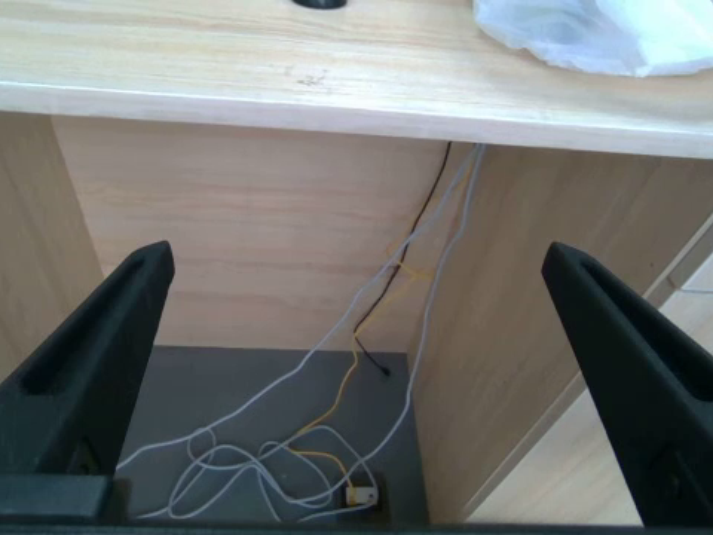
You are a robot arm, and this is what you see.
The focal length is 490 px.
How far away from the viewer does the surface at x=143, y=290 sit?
10.8cm

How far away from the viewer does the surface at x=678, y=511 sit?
8.7cm

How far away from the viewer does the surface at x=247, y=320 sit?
115.5cm

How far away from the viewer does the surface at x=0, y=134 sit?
63.5cm

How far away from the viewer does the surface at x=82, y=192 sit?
86.2cm

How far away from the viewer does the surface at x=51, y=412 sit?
7.4cm

